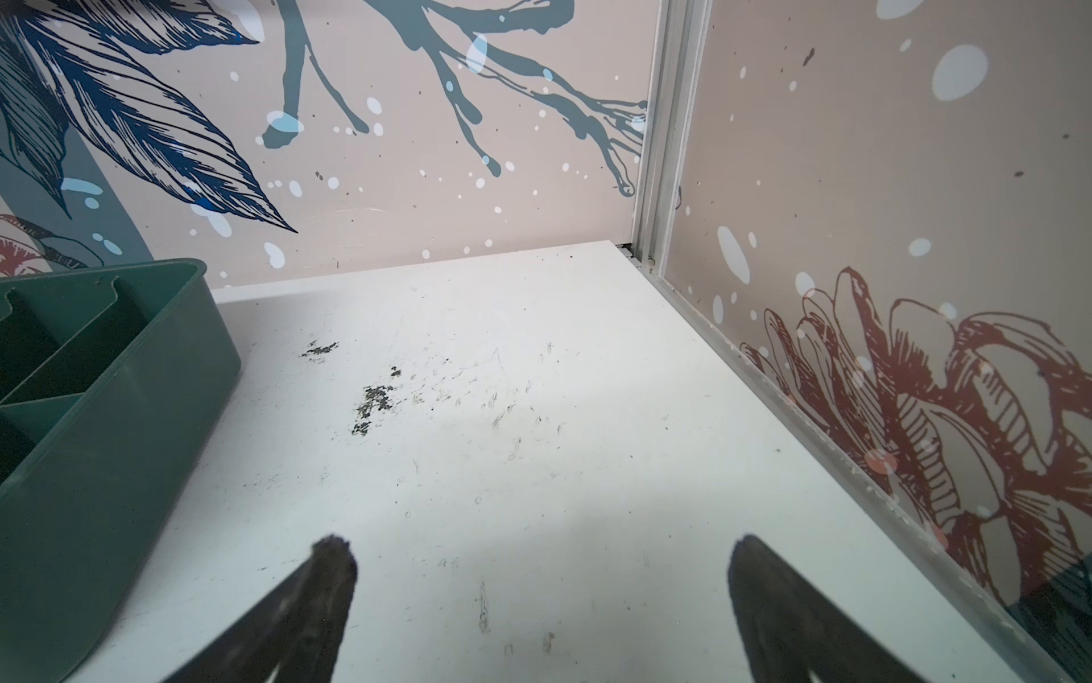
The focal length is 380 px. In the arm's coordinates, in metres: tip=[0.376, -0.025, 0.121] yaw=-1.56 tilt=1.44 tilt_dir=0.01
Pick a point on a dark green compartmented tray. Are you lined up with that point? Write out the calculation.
Dark green compartmented tray: pixel (149, 330)
Going straight down, the gripper lands: below the image
Error right in the image ≈ -0.218 m
Error up in the image ≈ 0.131 m
Image right, in the arm's axes = (cos(yaw), sin(yaw)) = (cos(-1.56), sin(-1.56)) = (0.011, -1.000)
Image up, in the arm's axes = (-sin(yaw), cos(yaw)) = (1.000, 0.011)
Move = error right × image right + error up × image up = -0.218 × (0.011, -1.000) + 0.131 × (1.000, 0.011) = (0.129, 0.219) m
New position = tip + move = (0.376, -0.025) + (0.129, 0.219) = (0.505, 0.194) m
Distance to move = √(0.129² + 0.219²) = 0.254 m
Lined up (within 0.02 m)? 0.254 ≥ 0.02, so no
